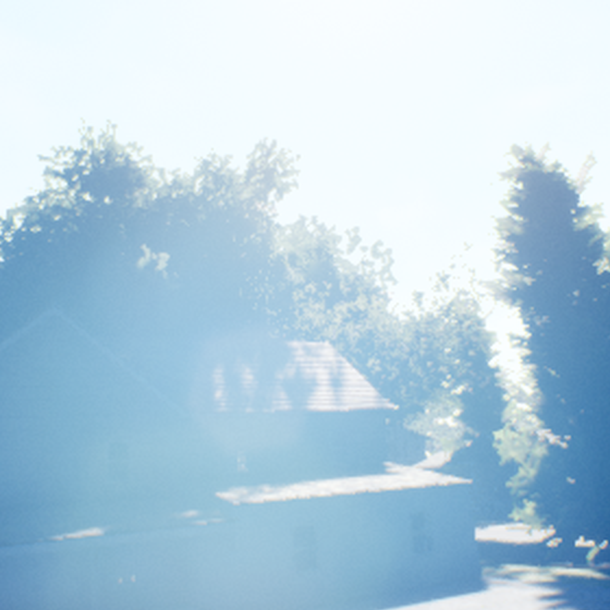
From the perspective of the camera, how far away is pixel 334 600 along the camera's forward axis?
24.1 meters

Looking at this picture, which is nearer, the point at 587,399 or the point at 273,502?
the point at 273,502

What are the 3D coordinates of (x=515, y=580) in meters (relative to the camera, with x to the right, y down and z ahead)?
(7.34, 9.75, 25.36)

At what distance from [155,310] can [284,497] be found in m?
16.2

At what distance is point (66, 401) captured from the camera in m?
26.1

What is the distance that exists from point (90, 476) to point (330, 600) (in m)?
9.74

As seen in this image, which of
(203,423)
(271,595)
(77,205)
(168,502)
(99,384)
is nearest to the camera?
(271,595)

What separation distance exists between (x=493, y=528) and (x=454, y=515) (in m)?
22.1

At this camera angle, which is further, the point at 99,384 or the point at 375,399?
the point at 375,399

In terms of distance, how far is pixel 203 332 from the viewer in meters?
39.2

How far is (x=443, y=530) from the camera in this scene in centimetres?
2711

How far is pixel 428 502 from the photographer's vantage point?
88.9 feet

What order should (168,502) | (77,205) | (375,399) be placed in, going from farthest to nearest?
(77,205) > (375,399) > (168,502)

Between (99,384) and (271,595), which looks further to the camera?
(99,384)

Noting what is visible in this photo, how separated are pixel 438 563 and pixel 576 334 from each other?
32.3ft

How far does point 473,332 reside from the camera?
73523mm

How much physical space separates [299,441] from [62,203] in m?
31.1

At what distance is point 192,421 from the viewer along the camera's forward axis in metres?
28.4

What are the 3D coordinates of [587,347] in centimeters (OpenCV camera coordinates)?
(982, 151, 2505)

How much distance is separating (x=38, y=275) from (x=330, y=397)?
1993 cm

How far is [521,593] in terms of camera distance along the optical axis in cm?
2271

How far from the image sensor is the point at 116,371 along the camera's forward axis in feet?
89.8

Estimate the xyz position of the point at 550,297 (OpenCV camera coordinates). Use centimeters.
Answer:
(920, -27, 2692)
